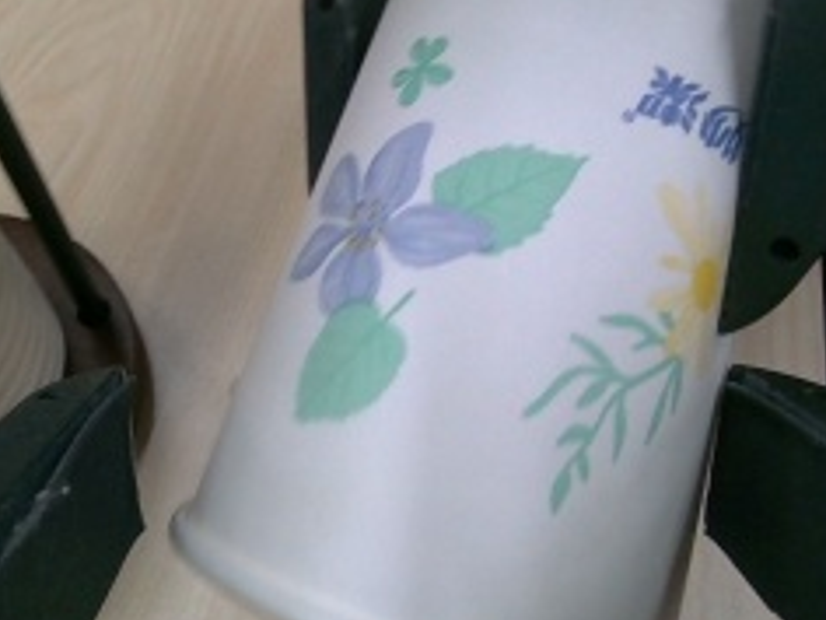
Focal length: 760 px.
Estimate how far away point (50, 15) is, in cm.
27.3
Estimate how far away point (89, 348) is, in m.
0.19
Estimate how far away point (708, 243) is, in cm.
8.0
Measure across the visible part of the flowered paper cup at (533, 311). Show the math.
Real size: about 4.8 cm
Endpoints: (285, 283), (716, 332)
Size in the image = sqrt((716 - 285)^2 + (332 - 283)^2) = 434 px
